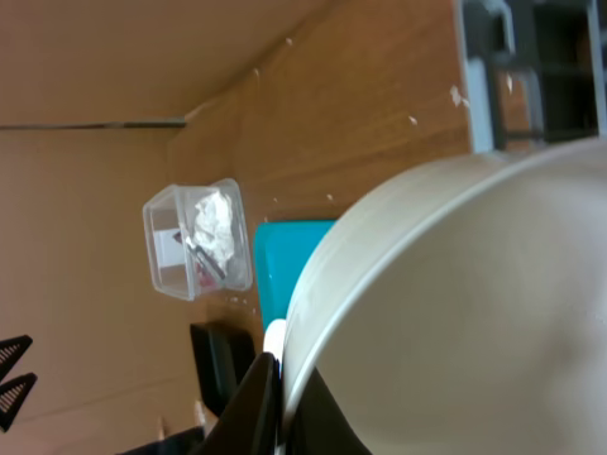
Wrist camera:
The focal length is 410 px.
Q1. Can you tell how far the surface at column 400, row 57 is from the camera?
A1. 34.6 cm.

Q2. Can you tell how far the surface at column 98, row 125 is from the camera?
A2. 91.9 cm.

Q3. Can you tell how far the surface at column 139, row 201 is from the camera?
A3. 102.3 cm.

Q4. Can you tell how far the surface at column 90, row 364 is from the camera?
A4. 99.0 cm.

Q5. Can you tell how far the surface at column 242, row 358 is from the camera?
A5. 73.1 cm.

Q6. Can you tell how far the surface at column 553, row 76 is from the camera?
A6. 20.4 cm.

